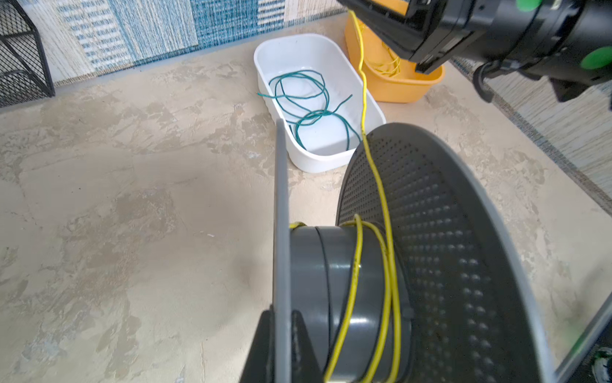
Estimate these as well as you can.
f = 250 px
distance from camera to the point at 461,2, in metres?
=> 0.160 meters
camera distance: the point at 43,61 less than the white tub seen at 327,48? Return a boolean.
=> True
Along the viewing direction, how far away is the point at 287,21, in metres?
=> 0.579 meters
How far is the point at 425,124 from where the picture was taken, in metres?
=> 0.517 meters
